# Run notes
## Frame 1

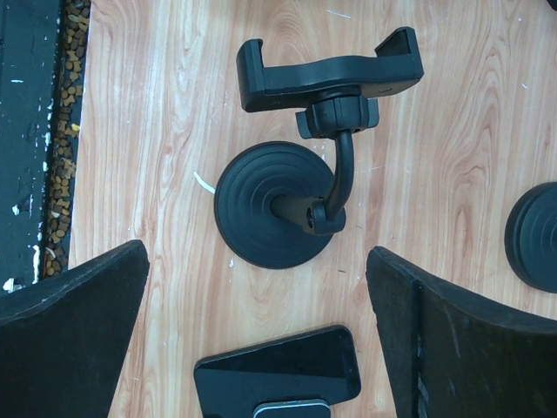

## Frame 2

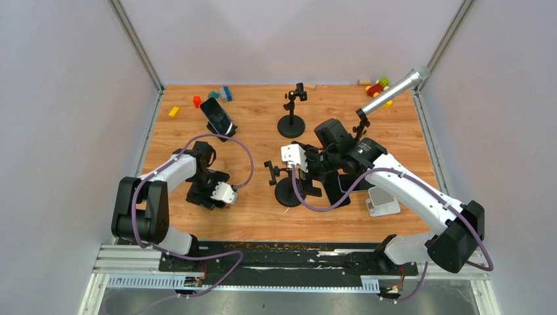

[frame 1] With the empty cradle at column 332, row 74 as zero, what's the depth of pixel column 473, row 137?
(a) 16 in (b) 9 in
(b) 9 in
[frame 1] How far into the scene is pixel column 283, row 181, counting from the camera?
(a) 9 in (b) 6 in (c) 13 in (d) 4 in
(c) 13 in
